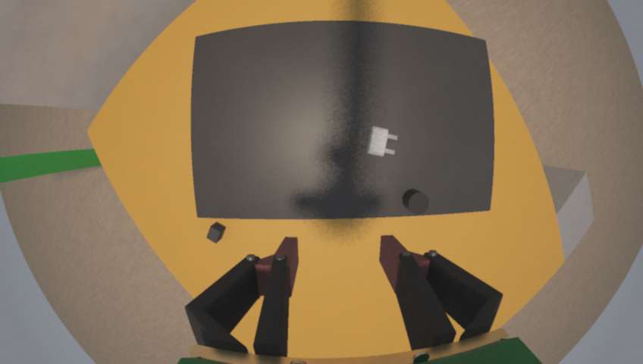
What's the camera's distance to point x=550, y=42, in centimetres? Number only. 110.8
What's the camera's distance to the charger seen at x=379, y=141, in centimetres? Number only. 33.9
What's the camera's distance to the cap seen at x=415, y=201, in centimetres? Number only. 34.1
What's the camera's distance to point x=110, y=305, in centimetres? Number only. 149.5
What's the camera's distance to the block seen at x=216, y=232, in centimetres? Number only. 35.9
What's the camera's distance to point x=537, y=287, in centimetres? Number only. 40.5
